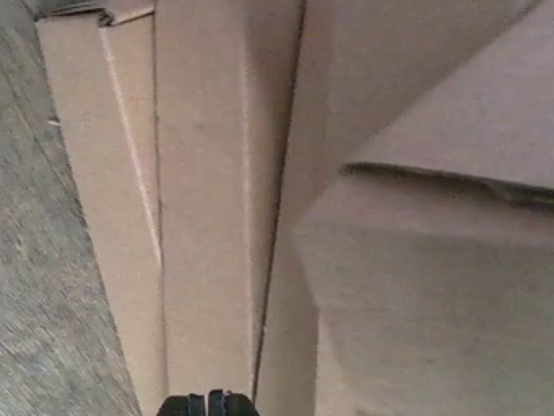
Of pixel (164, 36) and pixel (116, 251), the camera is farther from pixel (116, 251).
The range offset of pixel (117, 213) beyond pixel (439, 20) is 8 cm.
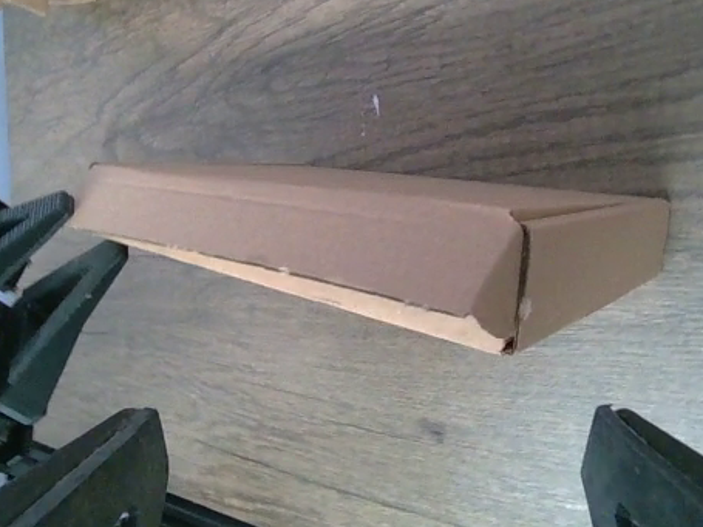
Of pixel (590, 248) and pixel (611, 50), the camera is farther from pixel (611, 50).
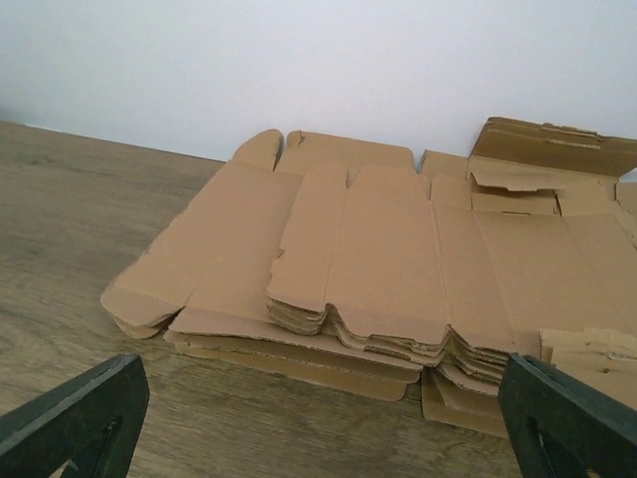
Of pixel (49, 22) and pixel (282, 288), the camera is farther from pixel (49, 22).
